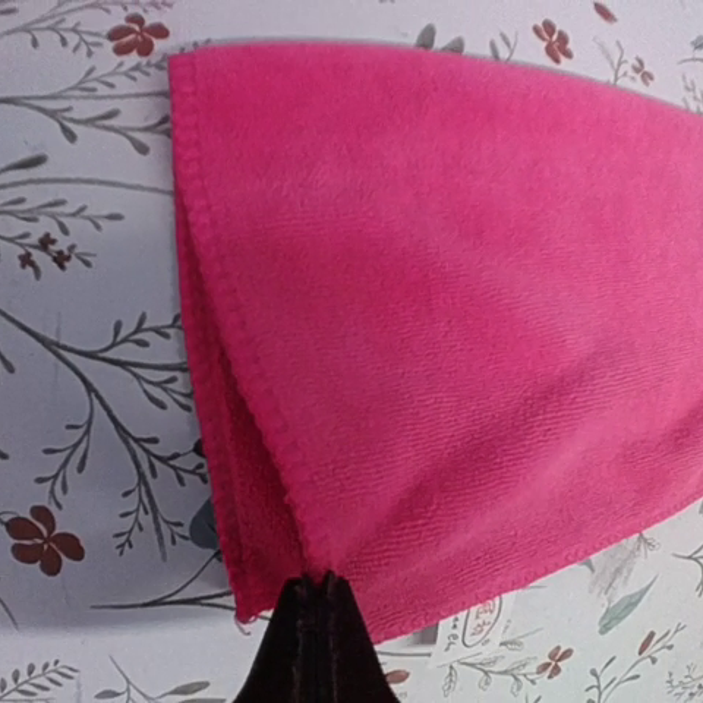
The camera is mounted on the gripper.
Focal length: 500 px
> on the wrist cam picture how far up or down is the pink towel @ 486,289 from where the fingers aim
Report lengths in cm. Roughly is fine. Answer in JSON. Use signs: + is up.
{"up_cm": 5}
> Measured only along the gripper's pointing direction, how far away from the fingertips is the pink towel @ 486,289, in cm? Roughly is fine. Answer in JSON.
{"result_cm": 5}
> Estimate the left/right move needed to align the gripper with the white tag @ 470,633. Report lengths in cm. Roughly is fine. Answer in JSON. Positive means right.
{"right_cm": 5}
> Relative to where the hand is now, is the pink towel @ 486,289 left or right? Answer in JSON.
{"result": "right"}
> Tell me the distance from the camera to the white tag @ 470,633. Report lengths in cm. Roughly is fine. Answer in JSON.
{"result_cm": 13}
> Compute the up-down displacement of the white tag @ 470,633 from the gripper's pointing axis in the tool frame. Report lengths in cm. Roughly is fine. Answer in JSON. Positive means up.
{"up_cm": -5}
